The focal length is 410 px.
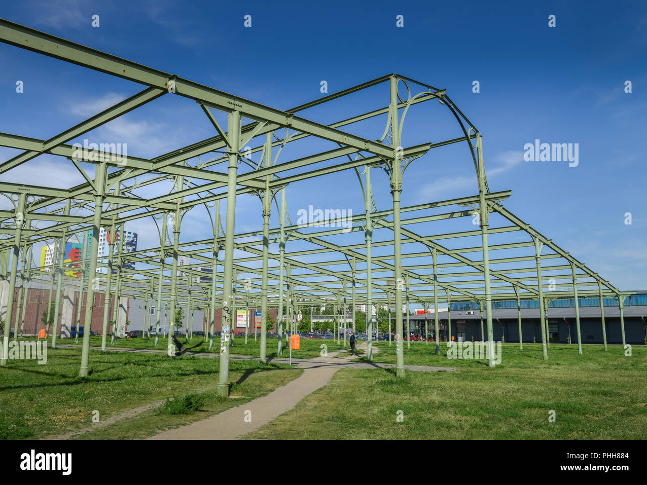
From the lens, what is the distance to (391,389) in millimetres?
12480

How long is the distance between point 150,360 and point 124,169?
31.2 ft

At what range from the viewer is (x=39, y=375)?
47.8 ft

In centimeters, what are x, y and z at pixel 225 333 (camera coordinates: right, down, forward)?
(-260, 241, 1101)

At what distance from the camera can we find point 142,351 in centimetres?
2869

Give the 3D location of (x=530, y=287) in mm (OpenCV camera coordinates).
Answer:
(23404, 5045, 46911)

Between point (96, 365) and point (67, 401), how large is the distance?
8743mm

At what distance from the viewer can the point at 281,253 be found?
83.1 feet

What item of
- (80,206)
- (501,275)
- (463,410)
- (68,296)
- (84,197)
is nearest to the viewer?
(463,410)

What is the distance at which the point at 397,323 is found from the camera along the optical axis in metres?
14.0

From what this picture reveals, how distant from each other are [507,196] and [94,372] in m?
19.4

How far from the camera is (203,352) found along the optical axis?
2924 cm

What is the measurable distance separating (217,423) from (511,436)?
554 cm

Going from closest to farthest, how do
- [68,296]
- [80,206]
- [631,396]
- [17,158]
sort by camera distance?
[631,396] < [17,158] < [80,206] < [68,296]

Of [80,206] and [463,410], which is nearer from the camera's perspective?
[463,410]

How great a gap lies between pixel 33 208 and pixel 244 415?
21768mm

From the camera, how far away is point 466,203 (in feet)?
71.0

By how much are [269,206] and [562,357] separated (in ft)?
79.6

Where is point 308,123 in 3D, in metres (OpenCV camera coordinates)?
(-0.51, -3.89, 13.60)

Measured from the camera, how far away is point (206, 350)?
3124cm

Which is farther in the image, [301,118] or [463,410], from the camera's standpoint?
[301,118]

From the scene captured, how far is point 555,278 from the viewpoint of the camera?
41785 millimetres
